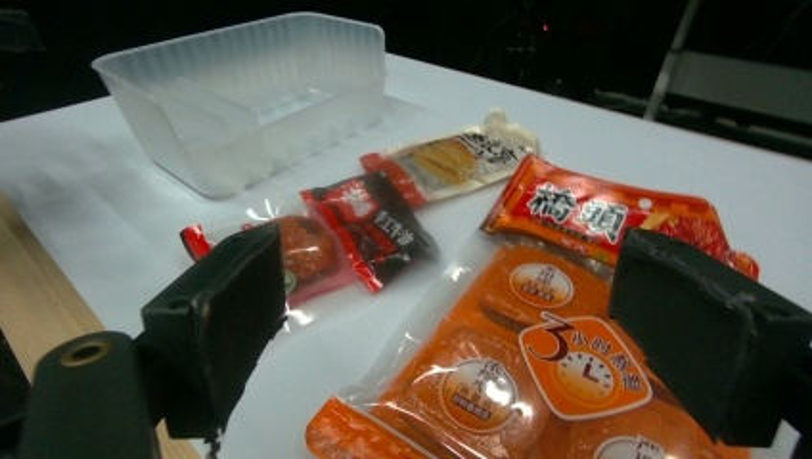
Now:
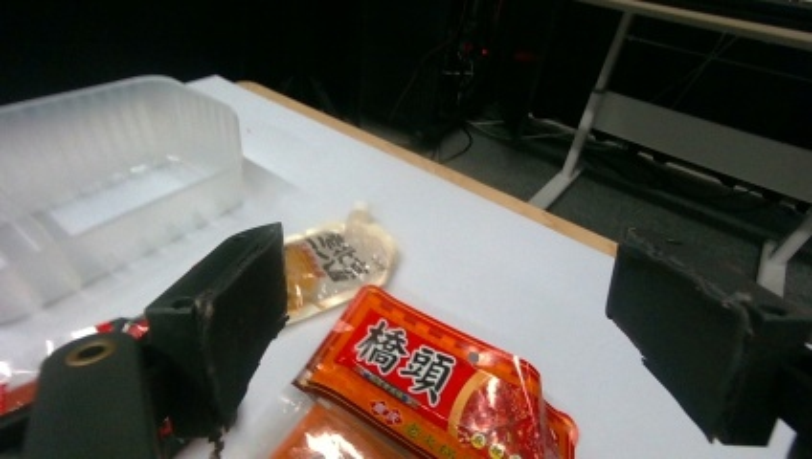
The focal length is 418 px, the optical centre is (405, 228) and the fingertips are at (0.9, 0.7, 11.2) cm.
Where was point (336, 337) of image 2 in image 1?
[507, 198]
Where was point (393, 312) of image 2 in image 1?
[557, 177]
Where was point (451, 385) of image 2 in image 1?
[626, 227]
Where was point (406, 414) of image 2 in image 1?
[591, 247]
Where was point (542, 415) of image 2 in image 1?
[727, 241]
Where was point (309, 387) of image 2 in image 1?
[496, 230]
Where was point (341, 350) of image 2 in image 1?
[515, 207]
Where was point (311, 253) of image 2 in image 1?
[463, 144]
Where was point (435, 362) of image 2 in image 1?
[607, 211]
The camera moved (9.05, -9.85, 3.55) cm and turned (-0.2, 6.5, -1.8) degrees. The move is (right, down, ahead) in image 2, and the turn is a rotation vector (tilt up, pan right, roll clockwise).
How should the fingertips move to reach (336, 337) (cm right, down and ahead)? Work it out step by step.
Same point in image 1: (507, 198)
Lens distortion: small
With the camera's turn undone = (507, 198) rotated by (0.2, -6.5, 1.8) degrees = (459, 200)
Shift in y = 200 − 337 = -137 px
Pixels from centre = 200 − 228 = -28 px
Depth = (focal length × move down − pixels from centre × move ahead) / shift = (418 × (-9.85) − (-28) × 3.55) / (-137) = (-4117.3 − (-99.4)) / (-137) = -4017.9 / (-137) = 29.3 cm
Right of the camera = (x − centre x) × depth / focal length = (336 − 405) × 29.3 / 418 = -4.8 cm
Down from the camera = (y − centre y) × depth / focal length = (337 − 228) × 29.3 / 418 = 7.6 cm
Offset = (right, down, depth) − fingertips = (-4.8, 7.6, 29.3) − (0.9, 0.7, 11.2) = (-5.7, 6.9, 18.1) cm
Between the fingers? no
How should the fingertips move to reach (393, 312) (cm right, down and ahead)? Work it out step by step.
Same point in image 1: (557, 177)
Lens distortion: small
With the camera's turn undone = (557, 177) rotated by (0.2, -6.5, 1.8) degrees = (507, 181)
Shift in y = 181 − 312 = -131 px
Pixels from centre = 181 − 228 = -47 px
Depth = (focal length × move down − pixels from centre × move ahead) / shift = (418 × (-9.85) − (-47) × 3.55) / (-131) = (-4117.3 − (-166.85)) / (-131) = -3950.45 / (-131) = 30.2 cm
Right of the camera = (x − centre x) × depth / focal length = (393 − 405) × 30.2 / 418 = -0.9 cm
Down from the camera = (y − centre y) × depth / focal length = (312 − 228) × 30.2 / 418 = 6.1 cm
Offset = (right, down, depth) − fingertips = (-0.9, 6.1, 30.2) − (0.9, 0.7, 11.2) = (-1.8, 5.4, 19.0) cm
Between the fingers? no
